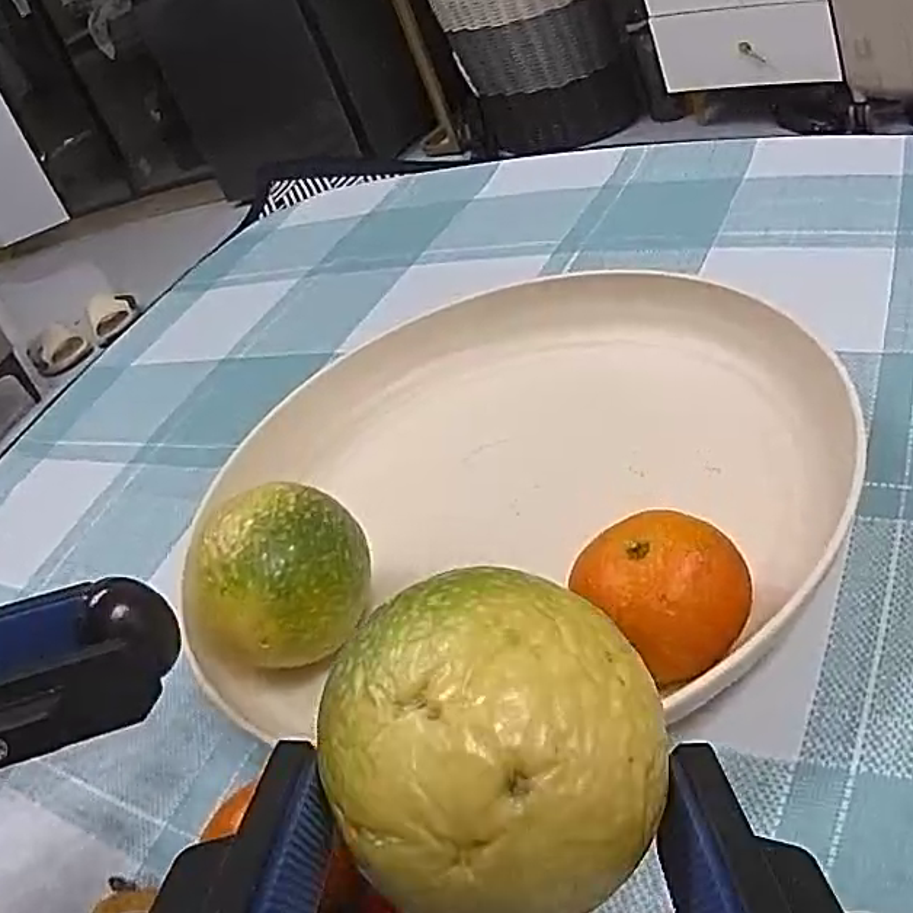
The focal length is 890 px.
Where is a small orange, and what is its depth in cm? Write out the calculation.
Pixel: (663, 595)
Edge pixels: (615, 523), (729, 654)
Apparent span = √((729 − 615)² + (654 − 523)²) = 174 px
Real span ≈ 4.2 cm
Distance from the camera = focal length × real span / apparent span = 890 × 4.2 / 174 = 21.5 cm
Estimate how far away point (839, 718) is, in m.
0.20
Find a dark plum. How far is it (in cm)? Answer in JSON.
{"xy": [140, 631], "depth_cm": 17.9}
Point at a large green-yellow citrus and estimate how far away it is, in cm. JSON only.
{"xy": [496, 755], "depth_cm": 10.2}
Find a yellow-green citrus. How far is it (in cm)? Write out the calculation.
Pixel: (278, 576)
Edge pixels: (271, 673), (285, 482)
Apparent span = √((285 − 271)² + (673 − 482)²) = 192 px
Real span ≈ 5.3 cm
Distance from the camera = focal length × real span / apparent span = 890 × 5.3 / 192 = 24.6 cm
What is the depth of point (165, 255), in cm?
232.2
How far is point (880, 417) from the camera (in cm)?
27.3
